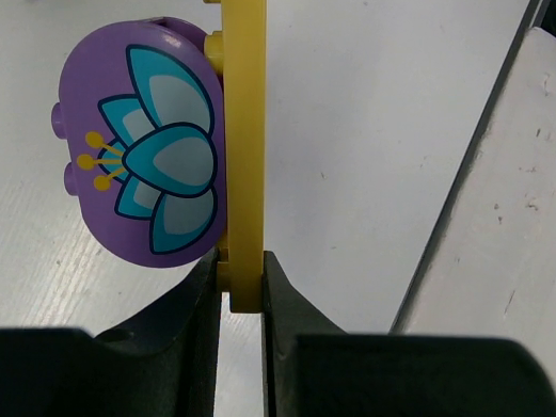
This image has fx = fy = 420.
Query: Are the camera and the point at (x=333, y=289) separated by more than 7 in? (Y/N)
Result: Y
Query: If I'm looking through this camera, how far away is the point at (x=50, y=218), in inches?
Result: 11.4
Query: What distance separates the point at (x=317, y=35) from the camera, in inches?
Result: 13.2
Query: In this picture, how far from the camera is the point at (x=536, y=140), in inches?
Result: 15.0
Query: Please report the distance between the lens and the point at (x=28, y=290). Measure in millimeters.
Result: 287
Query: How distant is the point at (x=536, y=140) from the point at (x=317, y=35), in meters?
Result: 0.219
